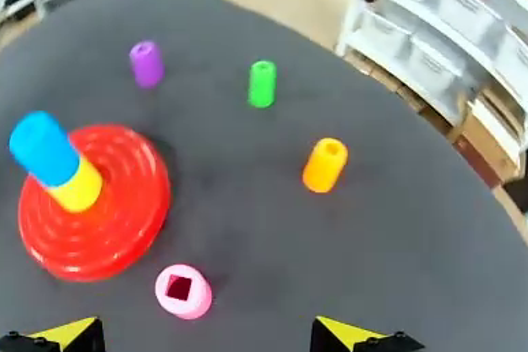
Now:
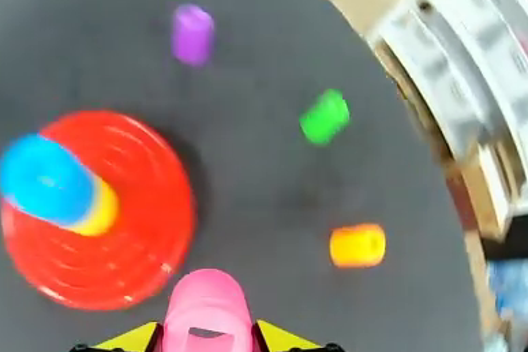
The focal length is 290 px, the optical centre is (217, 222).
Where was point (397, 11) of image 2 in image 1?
[351, 14]
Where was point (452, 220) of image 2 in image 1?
[430, 135]
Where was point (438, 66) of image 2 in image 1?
[405, 47]
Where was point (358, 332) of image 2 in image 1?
[367, 256]
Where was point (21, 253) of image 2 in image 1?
[32, 242]
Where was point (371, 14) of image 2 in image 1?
[334, 29]
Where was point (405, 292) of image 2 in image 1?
[406, 208]
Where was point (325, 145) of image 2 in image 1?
[271, 103]
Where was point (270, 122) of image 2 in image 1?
[220, 103]
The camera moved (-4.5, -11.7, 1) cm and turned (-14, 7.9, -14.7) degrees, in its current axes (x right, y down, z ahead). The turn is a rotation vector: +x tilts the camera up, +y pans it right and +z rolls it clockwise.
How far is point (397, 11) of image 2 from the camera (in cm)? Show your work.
In image 1: (351, 14)
Lens distortion: too large to triangulate
Depth by eye: about 106.0 cm
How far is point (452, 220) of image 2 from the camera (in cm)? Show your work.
In image 1: (430, 135)
Lens distortion: too large to triangulate
Depth by eye: about 30.2 cm
